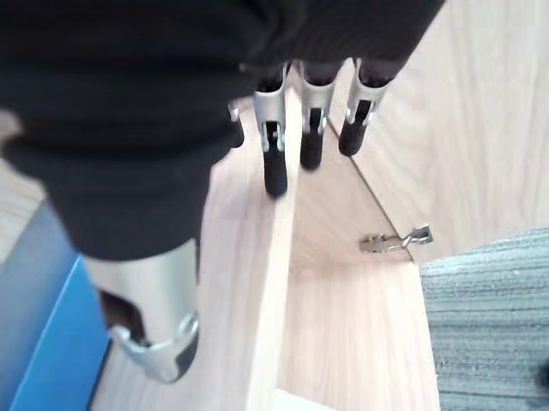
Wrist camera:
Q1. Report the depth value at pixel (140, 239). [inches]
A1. 2.4

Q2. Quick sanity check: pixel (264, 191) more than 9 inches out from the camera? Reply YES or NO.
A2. NO

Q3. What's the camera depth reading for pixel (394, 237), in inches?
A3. 17.3

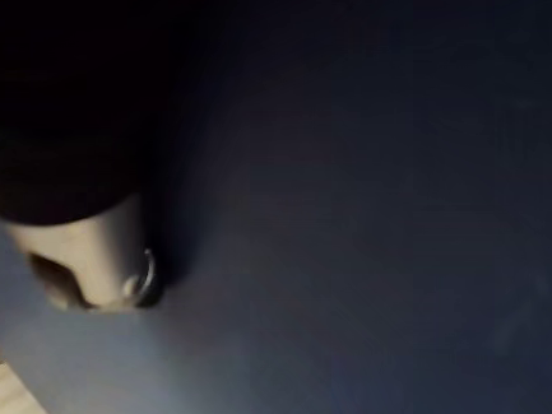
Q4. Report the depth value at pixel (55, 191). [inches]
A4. 3.3

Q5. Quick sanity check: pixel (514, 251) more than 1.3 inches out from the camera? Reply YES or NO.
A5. YES

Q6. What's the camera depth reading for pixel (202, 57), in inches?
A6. 3.2

